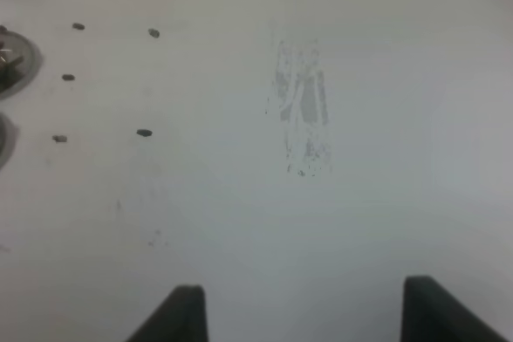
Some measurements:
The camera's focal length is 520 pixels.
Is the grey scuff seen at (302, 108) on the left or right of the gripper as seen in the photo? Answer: right
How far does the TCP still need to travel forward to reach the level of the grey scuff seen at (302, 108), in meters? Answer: roughly 0.368 metres
